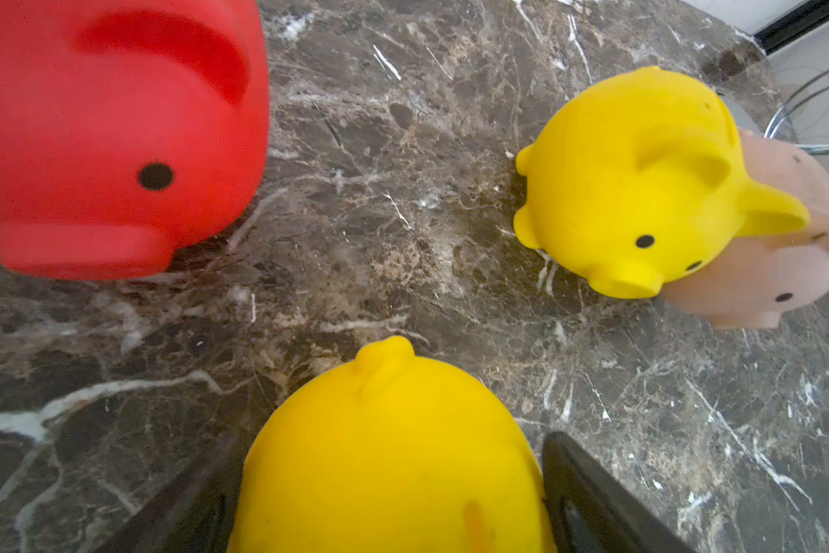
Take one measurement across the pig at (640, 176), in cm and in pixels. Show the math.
Real size ~ 10.5 cm
Endpoints: (598, 83), (685, 275)
Apparent size = sqrt((685 - 598)**2 + (275 - 83)**2) = 211 px
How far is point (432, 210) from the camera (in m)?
0.211
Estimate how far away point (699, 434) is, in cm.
25.8
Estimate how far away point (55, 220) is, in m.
0.082
